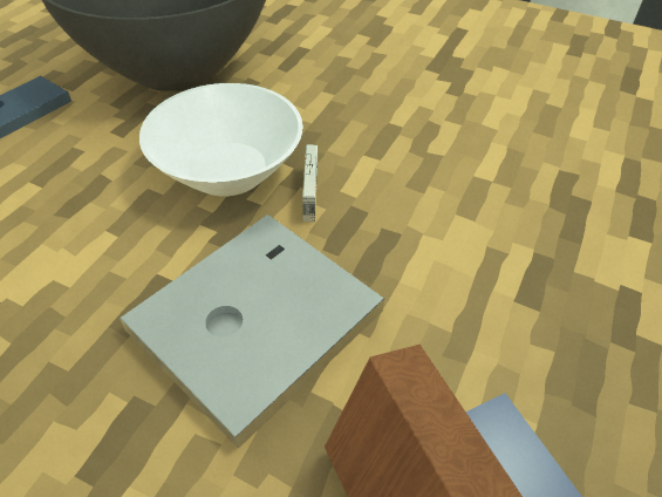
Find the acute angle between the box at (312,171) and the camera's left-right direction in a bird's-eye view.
Approx. 89°.
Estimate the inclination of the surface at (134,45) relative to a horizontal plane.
Approx. 71°.
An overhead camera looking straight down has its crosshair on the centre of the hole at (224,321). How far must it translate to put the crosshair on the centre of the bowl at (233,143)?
Approx. 16.7 cm.
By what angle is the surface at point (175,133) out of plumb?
Approx. 36°.
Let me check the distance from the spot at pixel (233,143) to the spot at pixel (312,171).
Approx. 10.0 cm.
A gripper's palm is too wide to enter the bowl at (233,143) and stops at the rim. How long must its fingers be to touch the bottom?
Approx. 4.1 cm.
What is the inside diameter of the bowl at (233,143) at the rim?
Approx. 12.4 cm.
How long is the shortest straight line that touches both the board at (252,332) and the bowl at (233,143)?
Approx. 2.7 cm.
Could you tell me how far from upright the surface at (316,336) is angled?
Approx. 90°.
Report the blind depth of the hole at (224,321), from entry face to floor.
Approx. 0.8 cm.
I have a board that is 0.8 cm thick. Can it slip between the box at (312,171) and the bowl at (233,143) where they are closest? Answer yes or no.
Yes.
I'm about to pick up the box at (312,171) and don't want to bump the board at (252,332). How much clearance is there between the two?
Approx. 2.3 cm.
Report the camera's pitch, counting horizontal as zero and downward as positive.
Approx. 49°.
